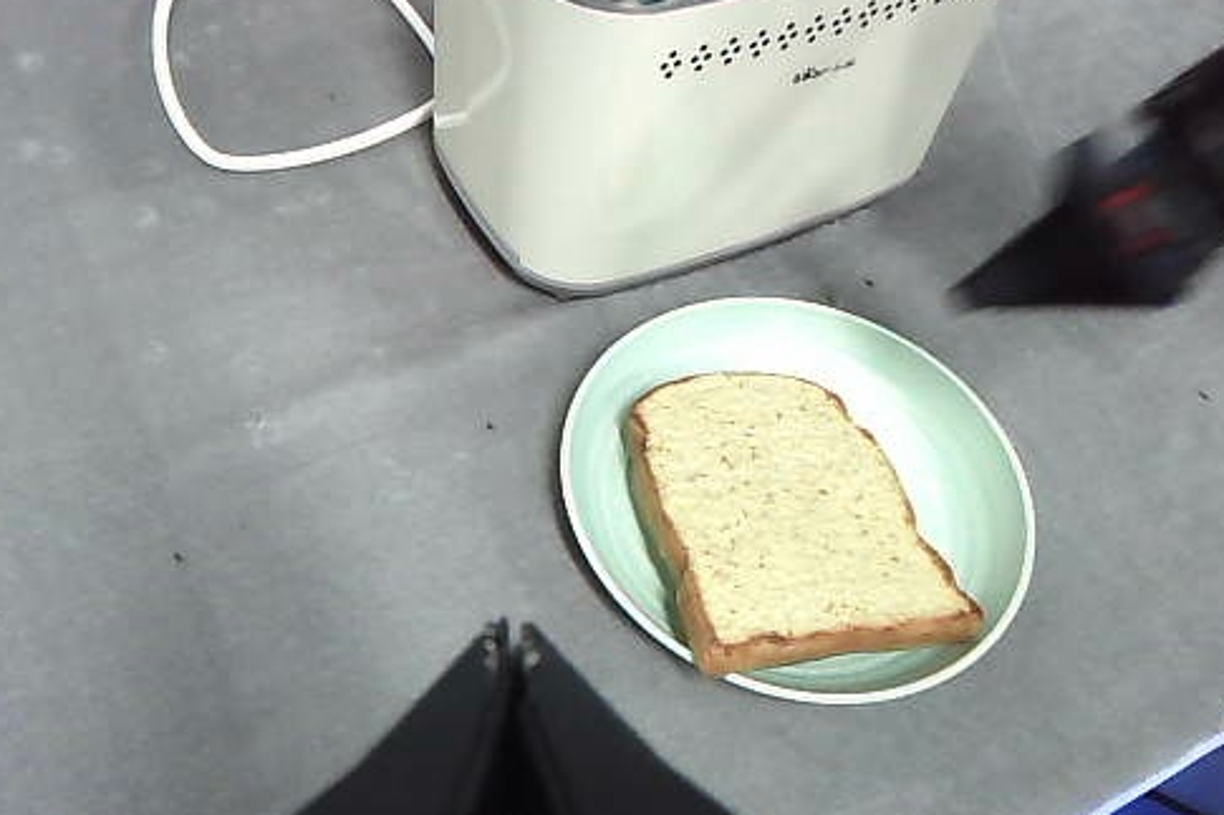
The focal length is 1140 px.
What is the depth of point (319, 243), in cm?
58.0
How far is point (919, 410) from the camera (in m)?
0.52
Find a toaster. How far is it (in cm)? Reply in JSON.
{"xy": [692, 99], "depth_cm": 46.1}
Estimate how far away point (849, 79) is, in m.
0.49
